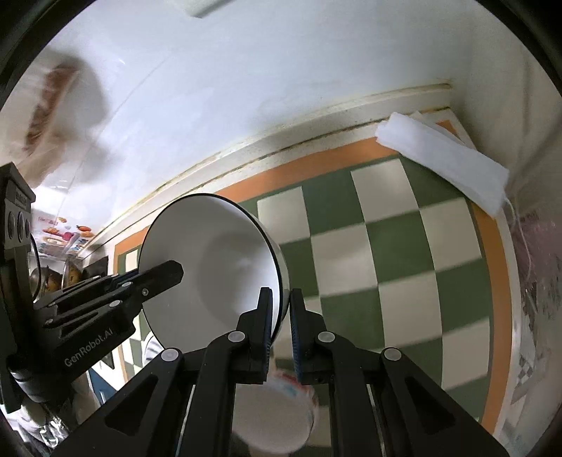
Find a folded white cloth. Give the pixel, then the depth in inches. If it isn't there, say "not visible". [446, 158], 8.2in
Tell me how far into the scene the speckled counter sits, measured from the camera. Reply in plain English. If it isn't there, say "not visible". not visible
